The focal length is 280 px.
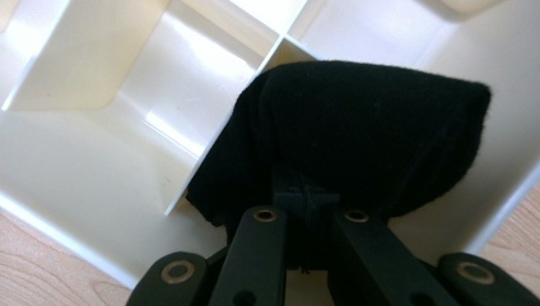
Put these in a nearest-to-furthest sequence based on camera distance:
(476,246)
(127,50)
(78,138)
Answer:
1. (476,246)
2. (78,138)
3. (127,50)

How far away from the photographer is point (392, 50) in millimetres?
121

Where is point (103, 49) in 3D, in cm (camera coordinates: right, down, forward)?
(-6.1, -3.8, 10.2)

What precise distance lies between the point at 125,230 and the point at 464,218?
3.17 inches

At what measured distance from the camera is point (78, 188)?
72 mm

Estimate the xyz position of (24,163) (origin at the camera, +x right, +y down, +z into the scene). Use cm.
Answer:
(-6.0, 0.3, 6.7)

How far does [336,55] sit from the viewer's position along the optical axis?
0.400 ft

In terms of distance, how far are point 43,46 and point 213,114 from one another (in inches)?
2.47

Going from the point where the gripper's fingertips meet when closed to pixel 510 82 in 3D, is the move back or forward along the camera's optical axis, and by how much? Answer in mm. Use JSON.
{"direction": "back", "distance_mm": 39}

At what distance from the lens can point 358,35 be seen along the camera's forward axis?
4.77 inches

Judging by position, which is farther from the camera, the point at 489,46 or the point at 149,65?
the point at 149,65

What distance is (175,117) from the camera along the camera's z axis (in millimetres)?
127

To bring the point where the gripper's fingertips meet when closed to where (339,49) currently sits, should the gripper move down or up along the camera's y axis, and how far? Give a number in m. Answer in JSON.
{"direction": "up", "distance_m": 0.052}

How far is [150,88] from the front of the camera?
0.126 metres

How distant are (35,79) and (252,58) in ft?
0.254

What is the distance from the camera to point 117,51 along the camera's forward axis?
0.110m

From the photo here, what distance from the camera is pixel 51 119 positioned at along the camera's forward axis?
3.65 inches

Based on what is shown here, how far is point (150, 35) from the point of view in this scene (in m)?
0.122

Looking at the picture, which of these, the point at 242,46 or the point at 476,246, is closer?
the point at 476,246

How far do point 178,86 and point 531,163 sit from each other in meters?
0.121

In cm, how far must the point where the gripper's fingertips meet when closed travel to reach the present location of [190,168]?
4.7

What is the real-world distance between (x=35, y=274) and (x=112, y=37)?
12.9cm

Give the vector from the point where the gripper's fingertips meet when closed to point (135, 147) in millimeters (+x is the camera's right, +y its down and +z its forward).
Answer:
(-65, -9, 3)

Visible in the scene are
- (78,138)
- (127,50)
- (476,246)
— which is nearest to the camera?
(476,246)

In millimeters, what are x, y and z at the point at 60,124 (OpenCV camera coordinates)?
(-71, -10, 94)

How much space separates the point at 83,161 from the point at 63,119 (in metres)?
0.026
